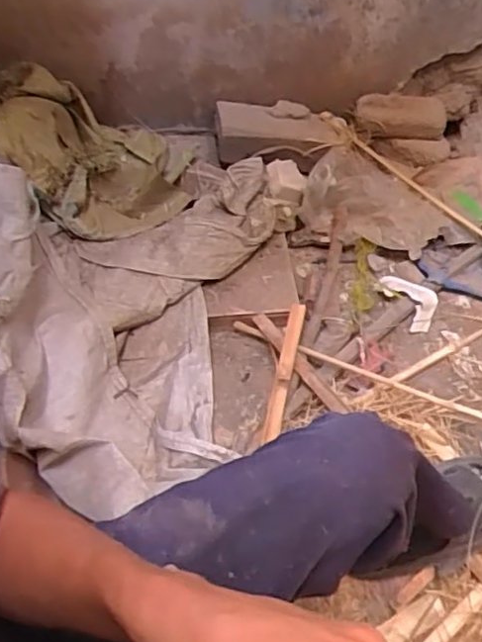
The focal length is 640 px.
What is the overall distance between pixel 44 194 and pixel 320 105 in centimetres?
68.4

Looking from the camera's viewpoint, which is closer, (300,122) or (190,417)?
(190,417)

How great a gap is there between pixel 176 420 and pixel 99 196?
595mm

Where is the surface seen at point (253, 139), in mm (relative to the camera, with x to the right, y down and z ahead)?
(28, -401, 1404)

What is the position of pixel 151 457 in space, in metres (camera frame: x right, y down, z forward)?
(-0.148, 0.227, 1.086)

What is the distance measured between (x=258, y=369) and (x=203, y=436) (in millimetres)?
180

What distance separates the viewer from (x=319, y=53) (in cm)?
140.1

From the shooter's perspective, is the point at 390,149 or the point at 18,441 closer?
the point at 18,441

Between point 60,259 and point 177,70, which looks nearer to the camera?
point 60,259

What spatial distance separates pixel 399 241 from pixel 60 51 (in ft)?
2.806

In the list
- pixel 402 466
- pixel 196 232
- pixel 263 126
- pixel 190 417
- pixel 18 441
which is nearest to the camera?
pixel 402 466

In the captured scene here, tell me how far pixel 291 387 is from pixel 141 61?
0.835m

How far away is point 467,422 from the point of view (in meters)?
1.128

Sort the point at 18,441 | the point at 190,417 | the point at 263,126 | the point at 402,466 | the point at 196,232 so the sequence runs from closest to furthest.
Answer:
the point at 402,466, the point at 18,441, the point at 190,417, the point at 196,232, the point at 263,126

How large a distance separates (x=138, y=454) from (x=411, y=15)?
42.51 inches

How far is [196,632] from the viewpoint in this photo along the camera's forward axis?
30.2 centimetres

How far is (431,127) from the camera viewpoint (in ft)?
4.690

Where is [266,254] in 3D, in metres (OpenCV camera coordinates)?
(0.053, -0.137, 1.321)

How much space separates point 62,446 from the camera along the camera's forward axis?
98.6 cm

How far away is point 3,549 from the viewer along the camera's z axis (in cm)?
44.7

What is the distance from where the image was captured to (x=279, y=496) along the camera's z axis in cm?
53.2

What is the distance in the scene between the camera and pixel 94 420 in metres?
1.113

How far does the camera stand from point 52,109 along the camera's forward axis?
135.5cm
